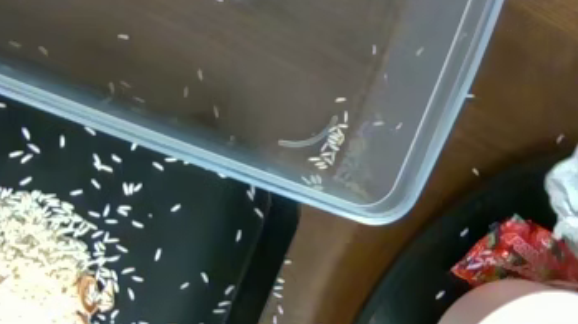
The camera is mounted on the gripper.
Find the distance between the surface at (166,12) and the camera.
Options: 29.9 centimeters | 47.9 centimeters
29.9 centimeters

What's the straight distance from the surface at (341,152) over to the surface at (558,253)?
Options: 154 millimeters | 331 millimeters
154 millimeters

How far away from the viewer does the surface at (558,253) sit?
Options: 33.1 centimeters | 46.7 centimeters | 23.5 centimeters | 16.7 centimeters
33.1 centimeters

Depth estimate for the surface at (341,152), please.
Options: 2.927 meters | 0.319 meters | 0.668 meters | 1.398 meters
0.319 meters

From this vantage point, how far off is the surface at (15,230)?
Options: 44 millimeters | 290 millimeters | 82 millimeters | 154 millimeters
290 millimeters

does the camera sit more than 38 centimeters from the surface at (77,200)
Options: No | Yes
No

